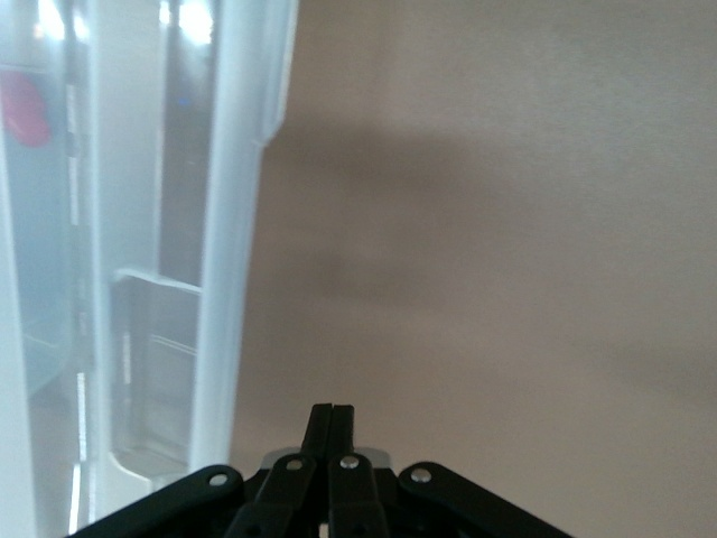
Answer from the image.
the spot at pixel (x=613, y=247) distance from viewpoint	26.6 cm
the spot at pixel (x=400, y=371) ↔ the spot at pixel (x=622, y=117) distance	21.8 cm
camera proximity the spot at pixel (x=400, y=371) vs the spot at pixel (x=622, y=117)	The spot at pixel (x=622, y=117)
